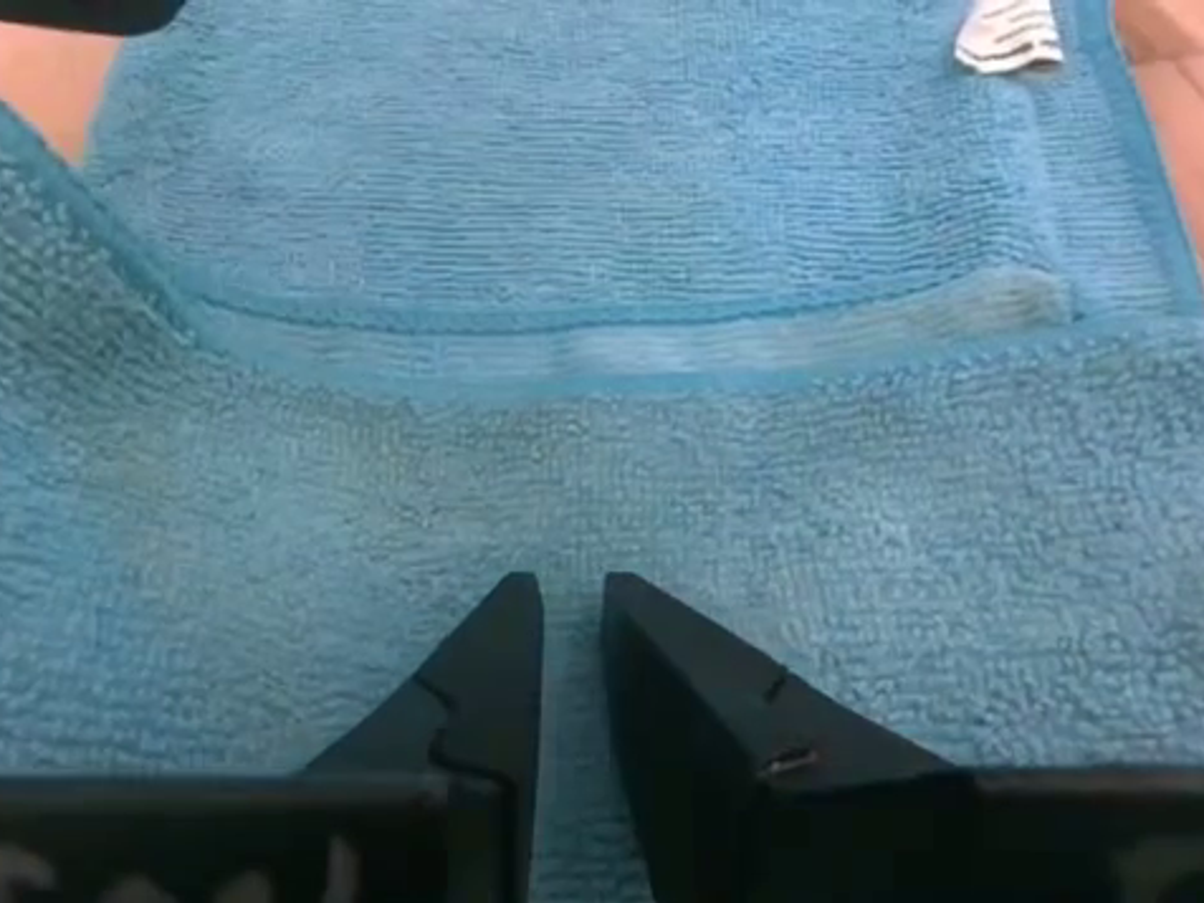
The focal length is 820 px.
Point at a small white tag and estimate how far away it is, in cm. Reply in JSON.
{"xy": [1007, 39], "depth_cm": 16.2}
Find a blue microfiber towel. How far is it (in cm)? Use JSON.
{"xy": [92, 540], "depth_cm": 11.0}
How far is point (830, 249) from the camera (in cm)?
14.5
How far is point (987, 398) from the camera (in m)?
0.121
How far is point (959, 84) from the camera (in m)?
0.160
